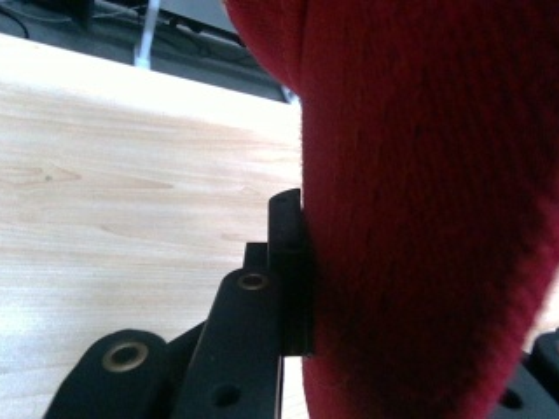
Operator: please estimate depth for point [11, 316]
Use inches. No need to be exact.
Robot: 8
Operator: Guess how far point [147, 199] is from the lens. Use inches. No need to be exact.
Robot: 12
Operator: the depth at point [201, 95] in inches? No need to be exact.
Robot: 18
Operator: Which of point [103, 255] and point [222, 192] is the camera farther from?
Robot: point [222, 192]
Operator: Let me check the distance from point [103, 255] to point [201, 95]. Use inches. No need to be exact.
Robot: 10
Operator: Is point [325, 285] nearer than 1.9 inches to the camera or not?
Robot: No
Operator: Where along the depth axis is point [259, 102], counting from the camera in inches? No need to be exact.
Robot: 20
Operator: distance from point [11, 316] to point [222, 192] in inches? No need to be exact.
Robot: 7
